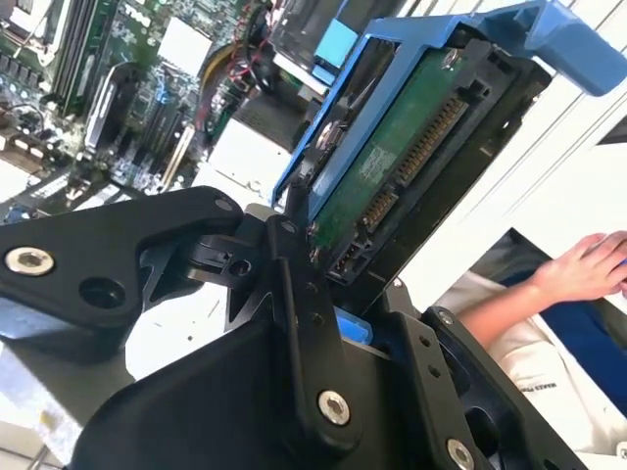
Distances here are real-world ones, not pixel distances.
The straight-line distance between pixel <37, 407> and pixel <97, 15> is 18.4 in.
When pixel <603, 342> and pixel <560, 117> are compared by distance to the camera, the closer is pixel <560, 117>.
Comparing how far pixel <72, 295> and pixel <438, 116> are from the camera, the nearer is pixel <72, 295>.
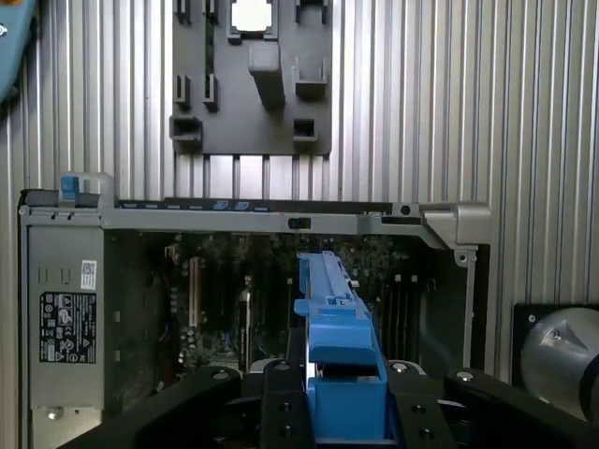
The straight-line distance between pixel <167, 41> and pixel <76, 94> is 5.4 in.
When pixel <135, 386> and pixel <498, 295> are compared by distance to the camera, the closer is pixel <135, 386>.
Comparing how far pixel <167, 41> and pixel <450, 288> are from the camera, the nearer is pixel <450, 288>.
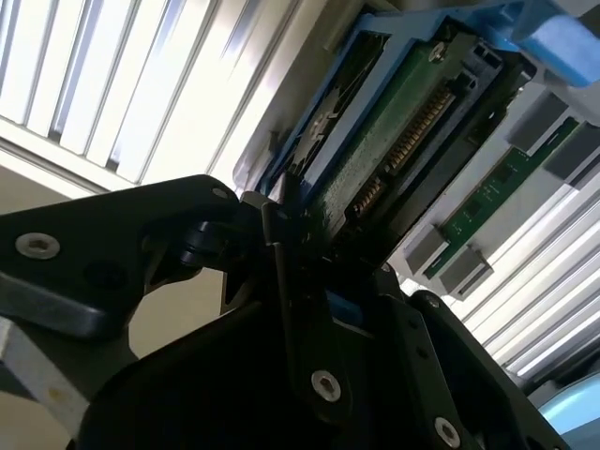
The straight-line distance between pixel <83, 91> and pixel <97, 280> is 8.9 in.
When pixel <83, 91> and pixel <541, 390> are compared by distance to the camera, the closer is pixel <83, 91>.
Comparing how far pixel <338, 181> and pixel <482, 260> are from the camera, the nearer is pixel <338, 181>.
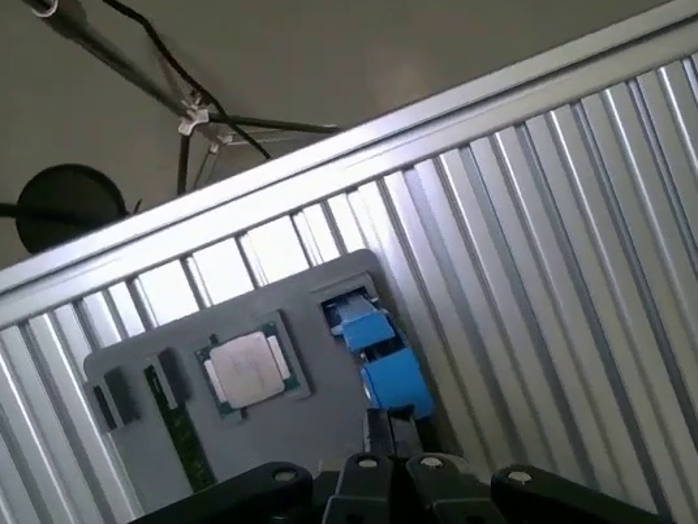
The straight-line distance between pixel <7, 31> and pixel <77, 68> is 6.8 in.
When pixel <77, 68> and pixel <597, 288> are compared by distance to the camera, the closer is pixel <597, 288>.
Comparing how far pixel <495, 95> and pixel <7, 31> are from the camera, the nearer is pixel <495, 95>.
